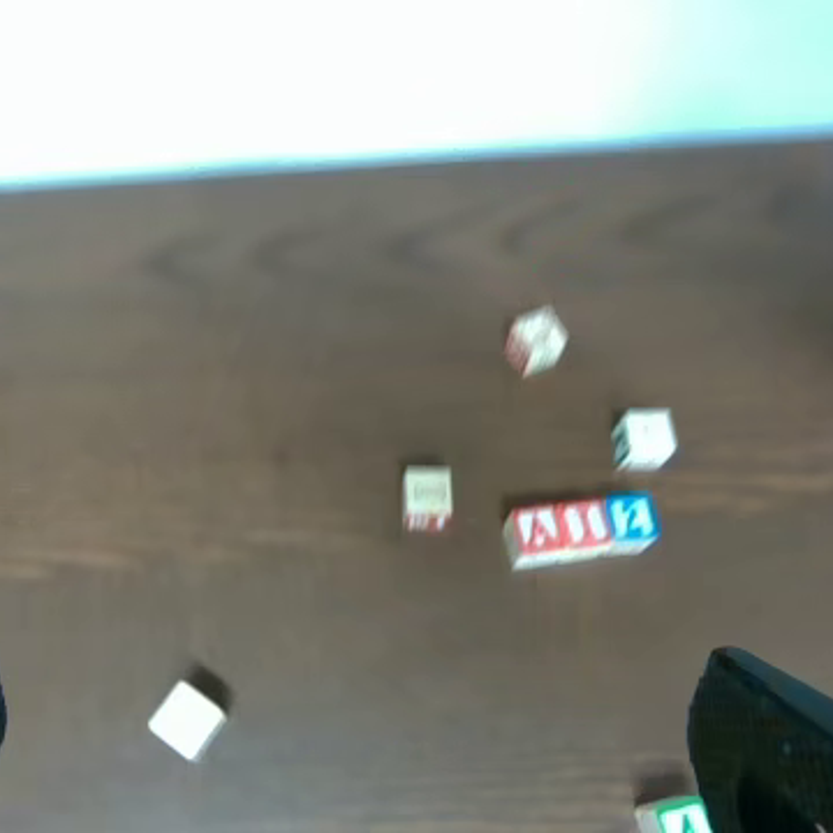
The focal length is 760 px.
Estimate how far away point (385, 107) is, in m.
0.652
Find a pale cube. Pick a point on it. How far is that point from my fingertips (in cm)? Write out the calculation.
Where the fingertips would meet: at (331, 683), depth ~ 9.5 cm
Pale cube: at (535, 334), depth ~ 54.5 cm
Ahead = object depth - fingertip depth = 54.5 - 9.5 = 45.0 cm
Right of the fingertips ~ 14.3 cm
Down from the fingertips ~ -9.4 cm
Straight-line distance = sqrt(ahead**2 + right**2 + down**2) = sqrt(45.0**2 + 14.3**2 + (-9.4)**2) = 48.1 cm
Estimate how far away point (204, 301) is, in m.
0.593
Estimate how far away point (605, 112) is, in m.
0.671
